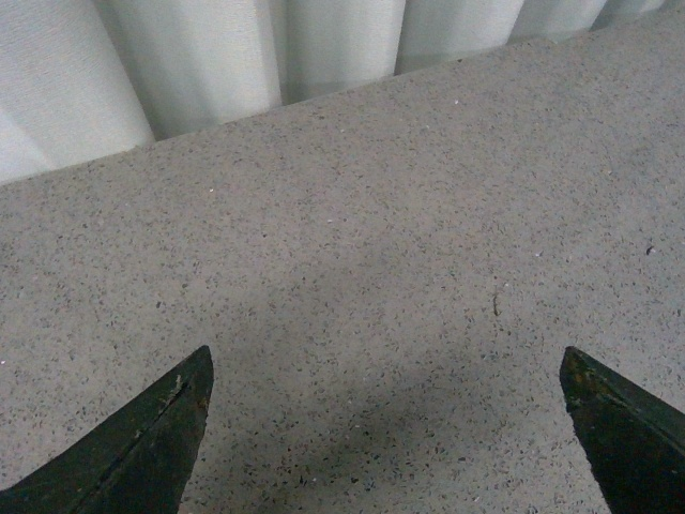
Given 20 cm, is point (597, 470) nearer the camera than that? (yes/no)
Answer: Yes.
20 cm — is point (444, 115) closer than that to the camera? (yes/no)
Answer: No.
distance from point (598, 147) to point (173, 290), in cm? Number only.
Answer: 34.7
I wonder if point (152, 281) is further away from the camera than point (598, 147). (yes/no)
Answer: No.
Need depth of point (59, 172) from the camera. In cm, please. Number only.
Answer: 30.7
What's the depth to point (173, 290), in cm? Number only.
Answer: 27.0
What distance is point (36, 424) from the camera at, in cm? Number only.
Answer: 23.0
